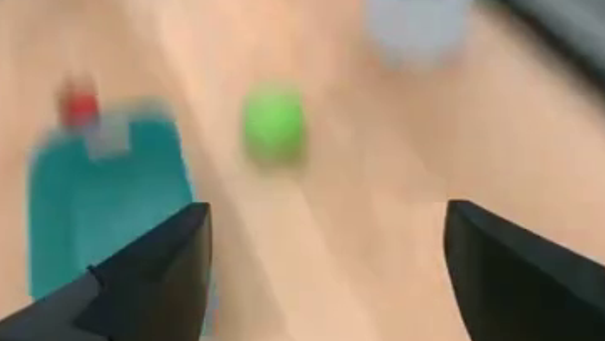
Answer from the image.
How far is the lime-green ball at (274, 119) displaced sideways from the gripper fingers (m)? Just the number. Count right as positive.
-0.012

